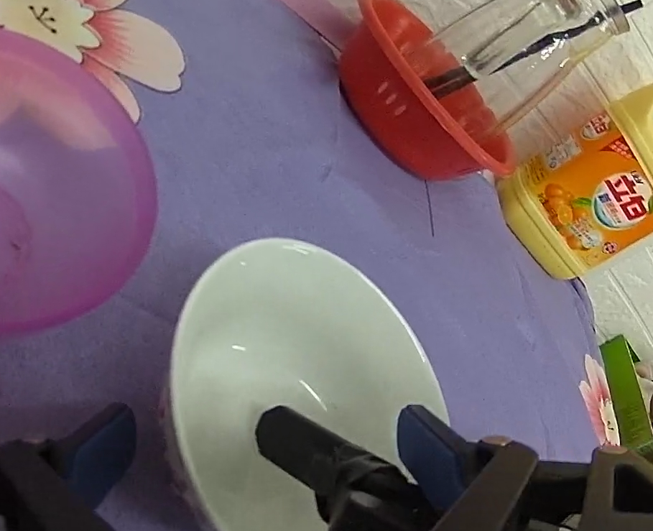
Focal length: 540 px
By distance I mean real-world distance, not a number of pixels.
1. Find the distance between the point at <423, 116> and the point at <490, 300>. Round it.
Approximately 15 cm
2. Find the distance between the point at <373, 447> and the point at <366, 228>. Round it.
Approximately 16 cm
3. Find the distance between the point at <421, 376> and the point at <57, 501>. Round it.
Approximately 13 cm
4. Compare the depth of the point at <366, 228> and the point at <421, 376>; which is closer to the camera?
The point at <421, 376>
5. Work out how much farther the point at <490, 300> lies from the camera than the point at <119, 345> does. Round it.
Approximately 23 cm
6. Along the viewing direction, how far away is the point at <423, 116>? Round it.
Approximately 34 cm
